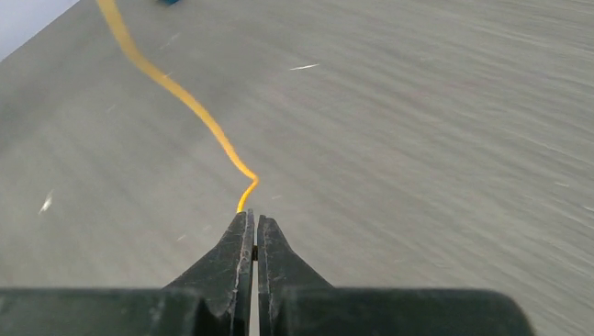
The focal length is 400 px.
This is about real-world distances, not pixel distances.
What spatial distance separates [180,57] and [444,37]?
28.2cm

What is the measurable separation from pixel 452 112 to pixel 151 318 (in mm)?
334

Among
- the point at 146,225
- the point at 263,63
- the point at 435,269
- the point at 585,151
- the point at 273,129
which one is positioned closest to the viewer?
the point at 435,269

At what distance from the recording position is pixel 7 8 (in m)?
0.59

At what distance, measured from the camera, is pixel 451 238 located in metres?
0.28

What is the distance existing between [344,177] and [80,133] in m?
0.30

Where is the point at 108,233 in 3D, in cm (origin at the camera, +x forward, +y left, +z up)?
(34.0, 16.9, -5.9)

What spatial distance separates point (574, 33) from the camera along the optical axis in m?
0.35

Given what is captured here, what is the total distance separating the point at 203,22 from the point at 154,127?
16.2cm

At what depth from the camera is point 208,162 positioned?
1.181 ft

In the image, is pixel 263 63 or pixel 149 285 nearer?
pixel 149 285

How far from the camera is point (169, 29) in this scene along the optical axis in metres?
0.49

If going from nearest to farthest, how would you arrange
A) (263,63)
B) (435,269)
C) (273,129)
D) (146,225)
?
(435,269), (146,225), (273,129), (263,63)

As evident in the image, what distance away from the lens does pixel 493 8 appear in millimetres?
385

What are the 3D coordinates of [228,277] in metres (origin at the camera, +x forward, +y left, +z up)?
(0.085, 0.015, -0.024)

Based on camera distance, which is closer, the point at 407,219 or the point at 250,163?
the point at 407,219

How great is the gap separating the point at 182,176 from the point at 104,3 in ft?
1.25

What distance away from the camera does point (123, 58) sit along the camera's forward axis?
0.48 m

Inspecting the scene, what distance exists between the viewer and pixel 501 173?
0.29 meters

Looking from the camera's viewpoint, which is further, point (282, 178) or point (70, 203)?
point (70, 203)

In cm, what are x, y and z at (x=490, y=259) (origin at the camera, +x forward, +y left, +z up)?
(26.3, -12.4, -5.9)

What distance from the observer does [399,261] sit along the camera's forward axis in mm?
274

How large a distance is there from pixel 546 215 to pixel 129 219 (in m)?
0.32
